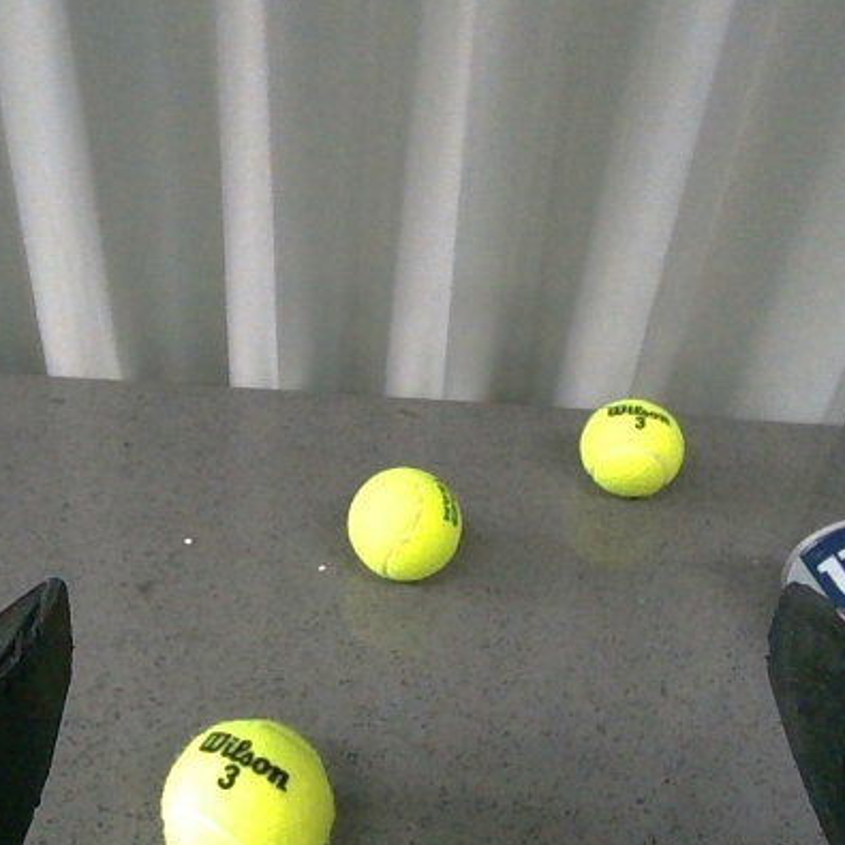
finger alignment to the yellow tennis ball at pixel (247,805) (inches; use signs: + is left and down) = (2, 8)
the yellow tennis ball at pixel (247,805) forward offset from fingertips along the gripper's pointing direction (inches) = 5
